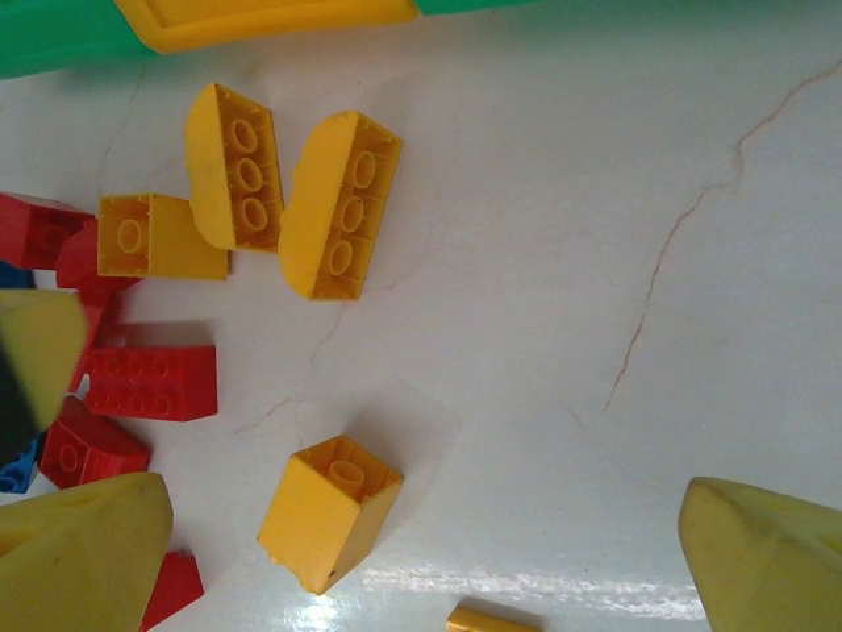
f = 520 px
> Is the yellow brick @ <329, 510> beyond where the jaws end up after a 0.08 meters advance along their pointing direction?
no
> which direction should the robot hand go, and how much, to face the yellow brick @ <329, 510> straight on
left by 0.031 meters, down by 0.062 meters
